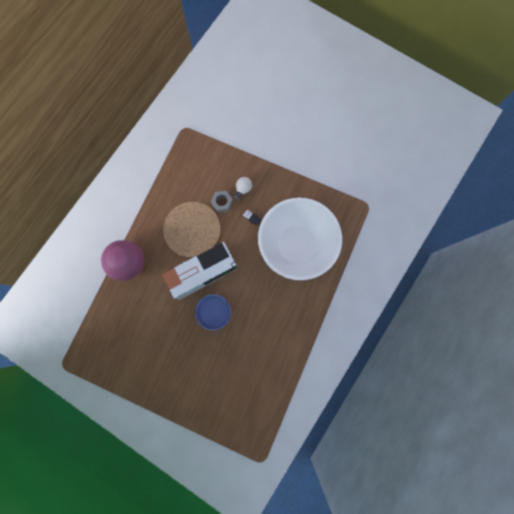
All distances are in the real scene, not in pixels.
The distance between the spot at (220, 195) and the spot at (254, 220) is 7 centimetres.
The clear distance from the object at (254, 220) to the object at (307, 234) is 2 centimetres.
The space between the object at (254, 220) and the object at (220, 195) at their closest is 3 centimetres.
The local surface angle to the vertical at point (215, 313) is 90°.
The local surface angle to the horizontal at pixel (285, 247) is 0°.
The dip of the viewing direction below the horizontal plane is 80°.
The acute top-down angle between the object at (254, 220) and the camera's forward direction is 52°.
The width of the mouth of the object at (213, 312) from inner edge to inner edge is 6 centimetres.
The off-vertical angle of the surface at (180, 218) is 90°.
